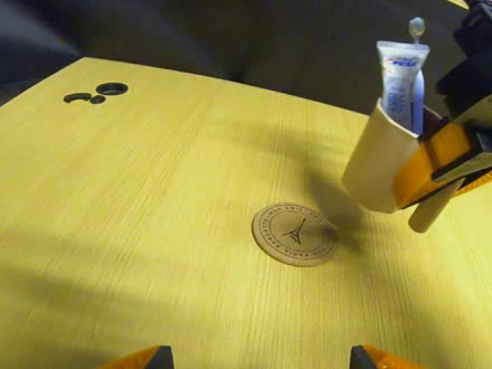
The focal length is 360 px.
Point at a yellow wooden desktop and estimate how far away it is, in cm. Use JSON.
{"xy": [90, 234], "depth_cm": 30.0}
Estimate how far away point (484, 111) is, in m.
0.179
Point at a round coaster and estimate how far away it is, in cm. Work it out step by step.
Pixel: (294, 234)
Opposite edges: (252, 224), (335, 245)
Span in the image = sqrt((335 - 252)^2 + (245 - 224)^2) = 86 px
Physical span ≈ 9.2 cm
Distance = focal length * physical span / span in the image = 360 * 9.2 / 86 = 38.5 cm
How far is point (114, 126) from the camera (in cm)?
44.1
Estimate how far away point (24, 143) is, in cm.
36.7
